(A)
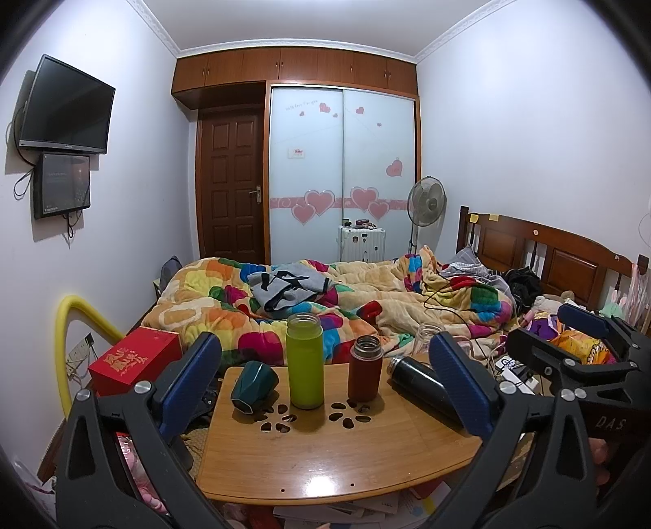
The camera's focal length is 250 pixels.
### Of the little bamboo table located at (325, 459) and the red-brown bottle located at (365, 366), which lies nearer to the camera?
The little bamboo table.

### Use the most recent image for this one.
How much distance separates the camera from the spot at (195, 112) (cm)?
239 cm.

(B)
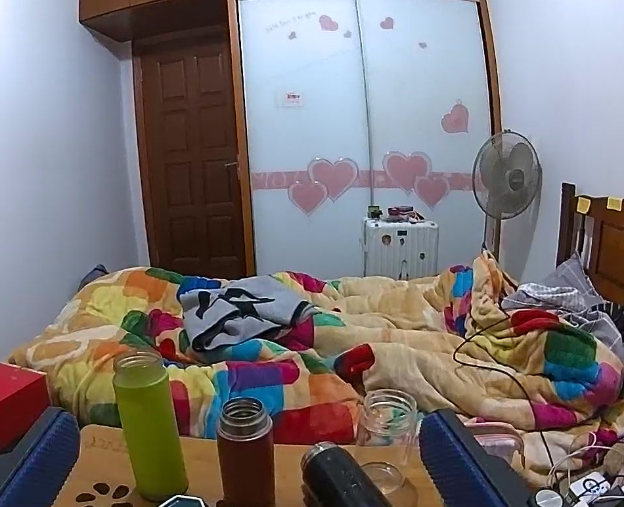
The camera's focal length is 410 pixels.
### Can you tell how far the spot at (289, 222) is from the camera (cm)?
245 cm.

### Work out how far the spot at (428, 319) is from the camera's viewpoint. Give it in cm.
112 cm.

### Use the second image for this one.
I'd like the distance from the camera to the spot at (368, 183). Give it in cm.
238 cm.

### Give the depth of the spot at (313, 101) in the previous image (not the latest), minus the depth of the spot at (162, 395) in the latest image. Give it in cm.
171 cm.

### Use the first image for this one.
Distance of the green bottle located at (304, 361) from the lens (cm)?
38 cm.

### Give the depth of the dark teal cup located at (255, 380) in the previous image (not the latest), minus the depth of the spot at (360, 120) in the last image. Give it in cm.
-191 cm.

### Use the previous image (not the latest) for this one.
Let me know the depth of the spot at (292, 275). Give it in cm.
112 cm.

